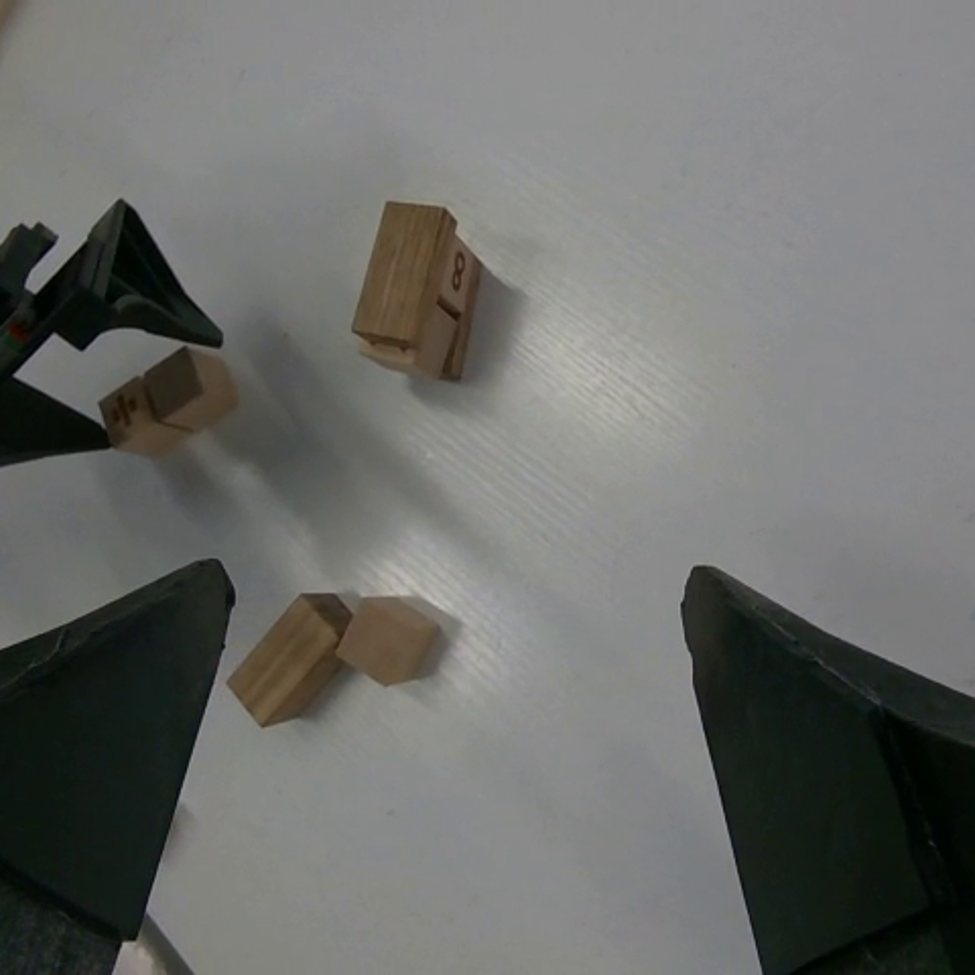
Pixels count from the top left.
The separation between the fingertips and the plain tan cube @ (133, 427) measures 32.2 centimeters.
Horizontally, the plain wood block @ (291, 661) is offset from the gripper to the left.
Along where the gripper points, the separation between its tips and the plain wood block @ (291, 661) is 9.0 centimeters.
